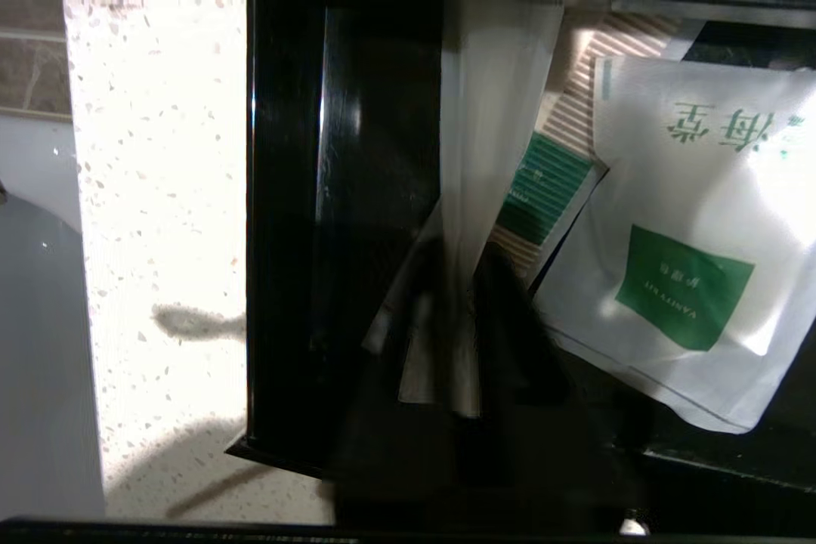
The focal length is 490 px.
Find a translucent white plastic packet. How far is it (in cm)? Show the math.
Position in the image: (749, 153)
Opposite edges: (671, 406), (758, 69)
Size in the image = sqrt((758 - 671)**2 + (406 - 69)**2) = 348 px
Actual size ~ 8.8 cm
Depth = focal length * actual size / size in the image = 490 * 8.8 / 348 = 12.4 cm
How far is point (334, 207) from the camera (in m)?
0.169
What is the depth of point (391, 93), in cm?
15.7
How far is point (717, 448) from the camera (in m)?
0.162
